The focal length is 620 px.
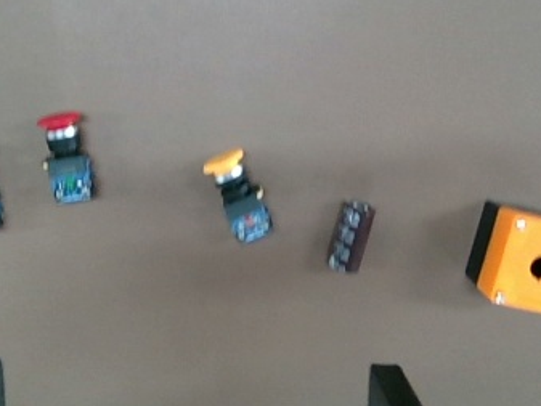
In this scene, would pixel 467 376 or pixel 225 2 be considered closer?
pixel 225 2

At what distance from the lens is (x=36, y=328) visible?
1.981ft

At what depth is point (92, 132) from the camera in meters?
0.56

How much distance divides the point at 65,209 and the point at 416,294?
345 mm

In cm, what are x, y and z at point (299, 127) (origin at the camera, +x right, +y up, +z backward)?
(2.6, 7.0, -56.9)

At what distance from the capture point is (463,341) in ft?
2.06

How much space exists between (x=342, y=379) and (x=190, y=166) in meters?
0.26

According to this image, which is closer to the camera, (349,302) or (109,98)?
(109,98)

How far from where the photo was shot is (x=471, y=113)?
574 mm

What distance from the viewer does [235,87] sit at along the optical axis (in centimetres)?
55.7

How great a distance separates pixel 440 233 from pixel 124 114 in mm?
316

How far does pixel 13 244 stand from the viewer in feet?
1.91

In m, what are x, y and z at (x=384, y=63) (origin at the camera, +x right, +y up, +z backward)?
(0.102, 0.126, -0.558)

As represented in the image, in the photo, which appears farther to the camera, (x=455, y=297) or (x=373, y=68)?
(x=455, y=297)

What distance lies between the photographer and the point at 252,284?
1.981 feet

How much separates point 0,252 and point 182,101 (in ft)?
0.75

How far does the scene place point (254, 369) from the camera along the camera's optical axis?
626 mm

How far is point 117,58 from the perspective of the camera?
1.787 feet

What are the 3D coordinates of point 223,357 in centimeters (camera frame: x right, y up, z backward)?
(-4.6, -15.0, -62.1)

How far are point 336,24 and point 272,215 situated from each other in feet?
0.60

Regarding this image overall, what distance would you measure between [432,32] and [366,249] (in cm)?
20.8
